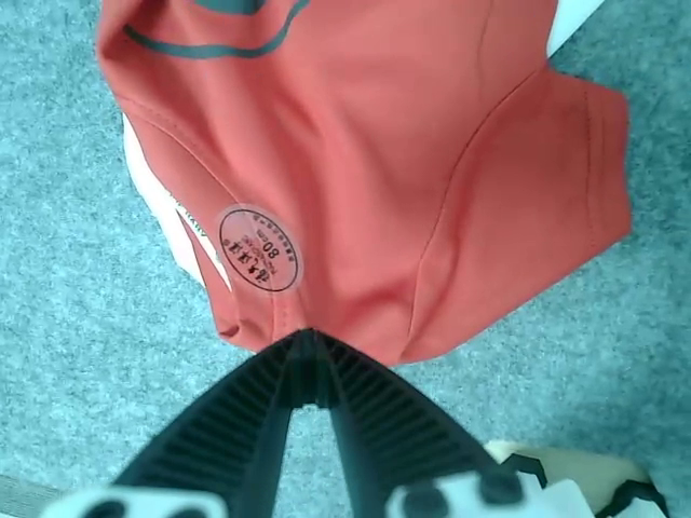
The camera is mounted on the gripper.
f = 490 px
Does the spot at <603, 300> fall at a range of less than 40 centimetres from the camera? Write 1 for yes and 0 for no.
1

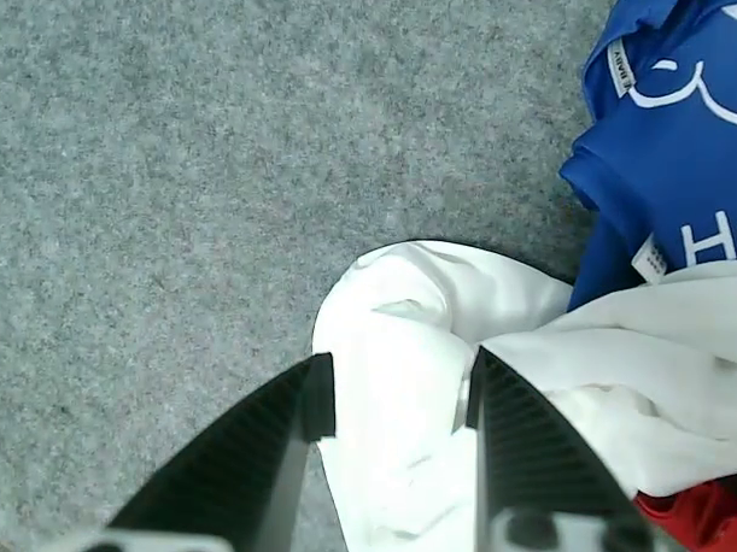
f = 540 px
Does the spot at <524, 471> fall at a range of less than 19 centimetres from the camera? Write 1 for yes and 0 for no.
1

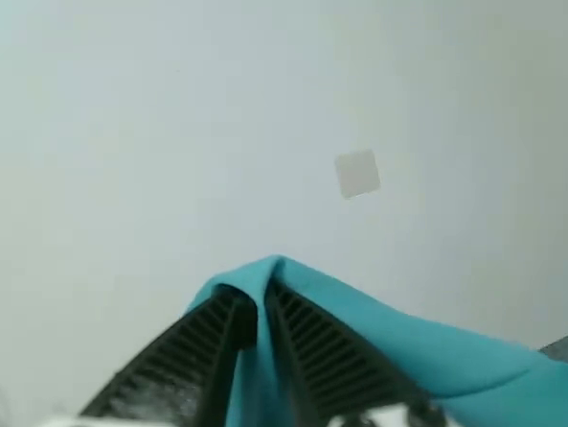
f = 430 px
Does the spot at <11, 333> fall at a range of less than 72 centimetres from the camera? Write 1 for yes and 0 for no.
1

